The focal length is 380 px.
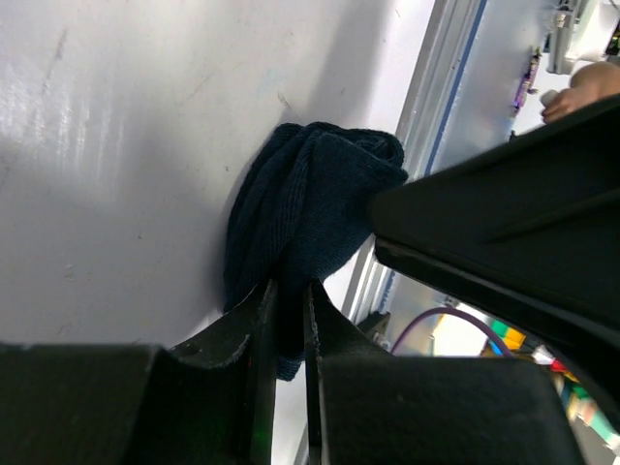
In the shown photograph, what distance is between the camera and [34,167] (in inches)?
2.99

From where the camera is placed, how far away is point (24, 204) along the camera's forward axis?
0.252 ft

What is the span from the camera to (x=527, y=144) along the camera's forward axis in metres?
0.11

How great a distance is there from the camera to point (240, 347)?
0.250 ft

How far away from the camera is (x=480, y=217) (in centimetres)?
10.9

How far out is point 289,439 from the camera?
10.85 inches

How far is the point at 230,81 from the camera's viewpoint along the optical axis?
110 mm

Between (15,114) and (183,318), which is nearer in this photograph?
(15,114)

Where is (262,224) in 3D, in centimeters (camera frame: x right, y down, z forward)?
(-1.6, -0.4, 13.0)

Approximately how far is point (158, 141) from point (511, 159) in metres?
0.10

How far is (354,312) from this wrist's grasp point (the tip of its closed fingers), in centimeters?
14.9

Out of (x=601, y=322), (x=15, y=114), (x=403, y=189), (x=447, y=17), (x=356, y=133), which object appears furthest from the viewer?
(x=447, y=17)

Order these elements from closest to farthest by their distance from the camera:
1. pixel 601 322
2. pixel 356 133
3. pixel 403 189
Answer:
pixel 601 322 → pixel 403 189 → pixel 356 133

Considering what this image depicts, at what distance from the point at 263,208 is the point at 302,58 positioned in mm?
55

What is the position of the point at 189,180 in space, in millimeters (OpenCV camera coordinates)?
(-35, -16, 111)

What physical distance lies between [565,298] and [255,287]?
8.8cm

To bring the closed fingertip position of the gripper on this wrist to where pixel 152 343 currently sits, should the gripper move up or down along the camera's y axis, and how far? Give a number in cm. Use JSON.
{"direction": "down", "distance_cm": 1.8}

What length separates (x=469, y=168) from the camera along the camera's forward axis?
0.11 metres

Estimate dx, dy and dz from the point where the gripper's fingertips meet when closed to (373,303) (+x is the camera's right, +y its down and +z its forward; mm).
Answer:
(61, 41, 172)

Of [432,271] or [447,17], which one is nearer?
[432,271]

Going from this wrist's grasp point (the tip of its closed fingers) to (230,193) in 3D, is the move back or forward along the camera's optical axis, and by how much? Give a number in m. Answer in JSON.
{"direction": "back", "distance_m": 0.022}

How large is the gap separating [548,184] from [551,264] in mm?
23

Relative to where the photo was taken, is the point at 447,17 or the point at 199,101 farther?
the point at 447,17

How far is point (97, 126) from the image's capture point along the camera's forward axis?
0.274 feet

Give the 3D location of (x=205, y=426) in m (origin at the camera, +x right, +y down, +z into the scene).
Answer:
(-0.015, 0.027, 0.054)

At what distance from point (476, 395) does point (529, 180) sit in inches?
3.74

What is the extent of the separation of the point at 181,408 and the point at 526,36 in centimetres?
59.2
